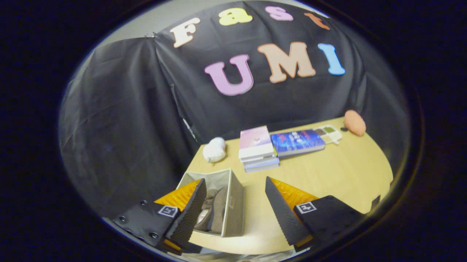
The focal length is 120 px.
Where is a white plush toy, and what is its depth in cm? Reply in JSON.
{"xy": [214, 150], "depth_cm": 67.4}
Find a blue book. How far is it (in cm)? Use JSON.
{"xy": [297, 142], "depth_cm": 54.8}
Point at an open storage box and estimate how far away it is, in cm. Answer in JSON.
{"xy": [233, 203], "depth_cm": 29.6}
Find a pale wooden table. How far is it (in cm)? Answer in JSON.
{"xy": [328, 171], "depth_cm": 38.5}
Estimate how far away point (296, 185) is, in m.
0.395
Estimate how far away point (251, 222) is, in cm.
30.6
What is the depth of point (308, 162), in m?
0.478
